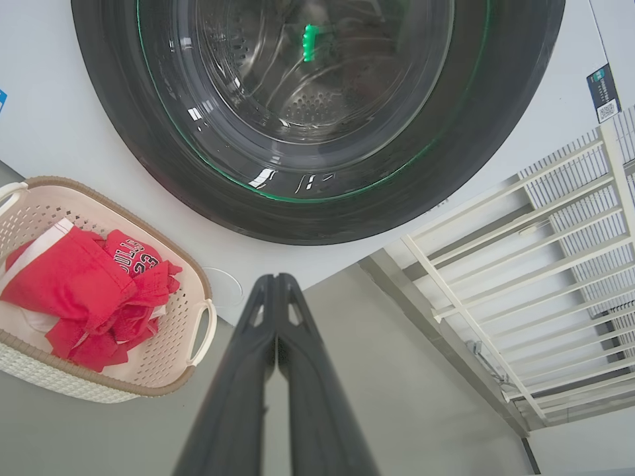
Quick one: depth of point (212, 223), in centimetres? 48.2 cm
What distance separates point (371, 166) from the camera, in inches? 17.2 in
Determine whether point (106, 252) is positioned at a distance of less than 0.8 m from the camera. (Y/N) Y
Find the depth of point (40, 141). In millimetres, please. 389 mm
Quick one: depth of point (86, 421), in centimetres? 35.3 cm
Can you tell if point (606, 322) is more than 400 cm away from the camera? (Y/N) N
